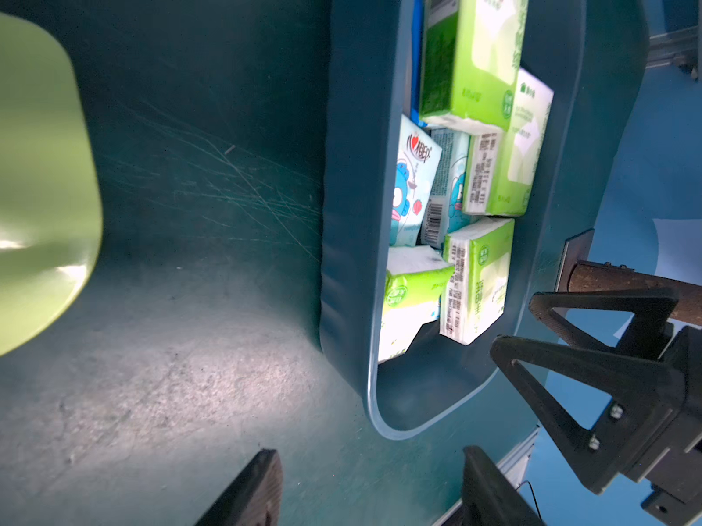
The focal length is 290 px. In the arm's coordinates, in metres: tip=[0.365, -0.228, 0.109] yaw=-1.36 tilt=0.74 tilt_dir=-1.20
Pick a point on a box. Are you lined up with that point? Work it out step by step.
Box: at (475, 30)
Where the gripper would land, going straight down: (255, 330)
Gap right in the image ≈ 0.096 m
Gap up in the image ≈ 0.133 m
Image right, in the arm's axes = (cos(yaw), sin(yaw)) = (cos(-1.36), sin(-1.36)) = (0.209, -0.978)
Image up, in the arm's axes = (-sin(yaw), cos(yaw)) = (0.978, 0.209)
Move = gap right × image right + gap up × image up = 0.096 × (0.209, -0.978) + 0.133 × (0.978, 0.209) = (0.150, -0.066) m
Goal = tip + move = (0.365, -0.228) + (0.150, -0.066) = (0.515, -0.294) m
Distance to move = √(0.150² + (-0.066)²) = 0.164 m
Lined up (within 0.02 m)? 0.164 ≥ 0.02, so no
